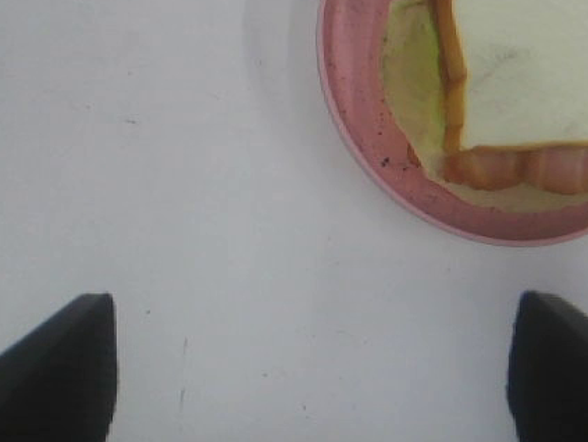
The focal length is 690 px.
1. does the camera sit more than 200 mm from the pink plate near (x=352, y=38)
Yes.
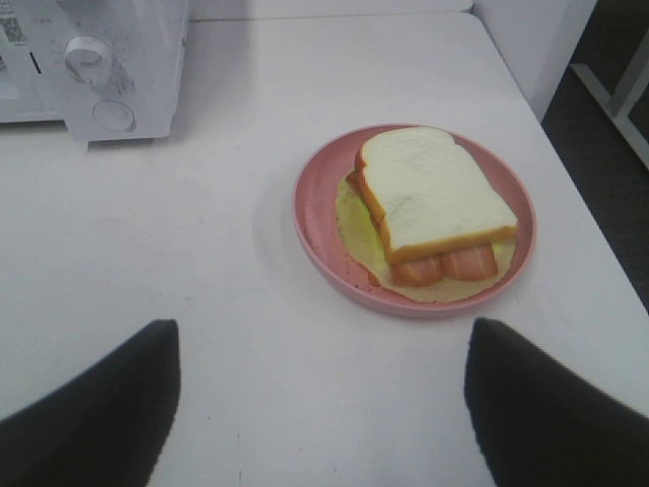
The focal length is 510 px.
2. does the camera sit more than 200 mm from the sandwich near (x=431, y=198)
Yes.
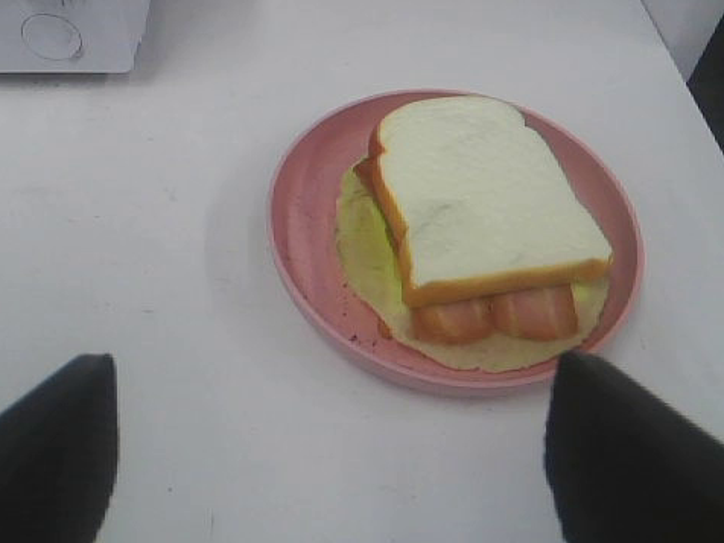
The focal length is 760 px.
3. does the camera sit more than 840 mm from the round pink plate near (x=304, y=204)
No.
